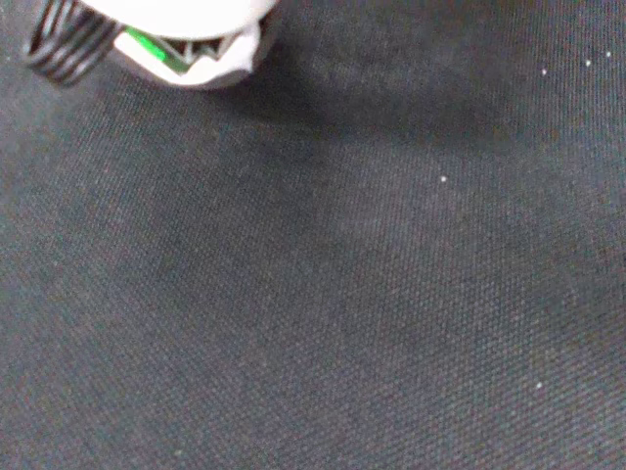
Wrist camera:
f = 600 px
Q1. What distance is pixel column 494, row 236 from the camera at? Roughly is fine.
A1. 10 centimetres

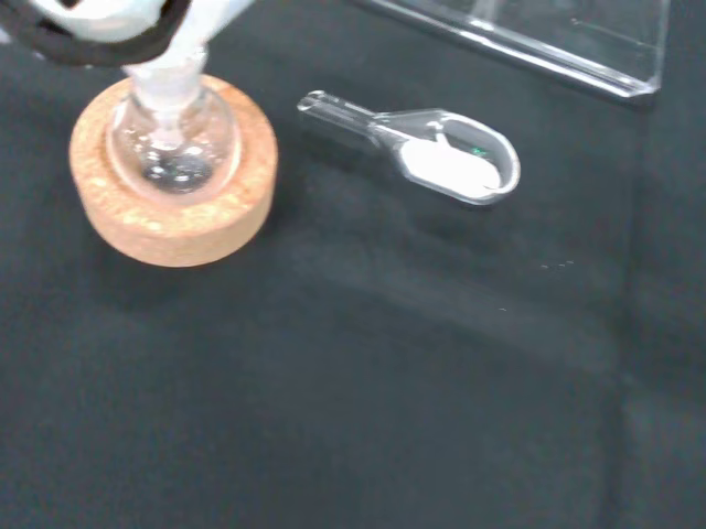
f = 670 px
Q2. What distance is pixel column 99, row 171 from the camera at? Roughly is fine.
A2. 25 centimetres

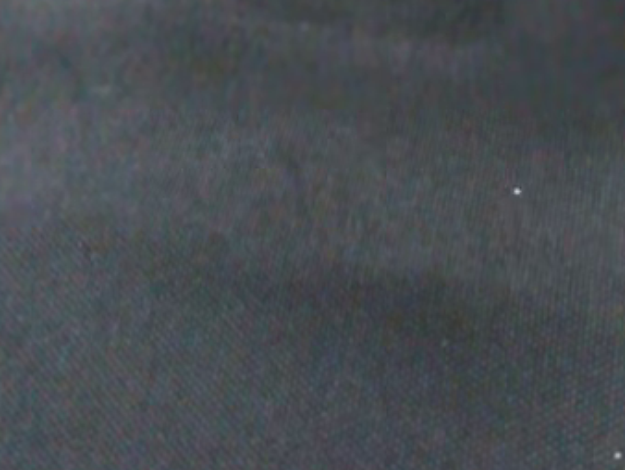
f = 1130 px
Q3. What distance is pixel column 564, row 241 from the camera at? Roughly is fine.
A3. 14 centimetres

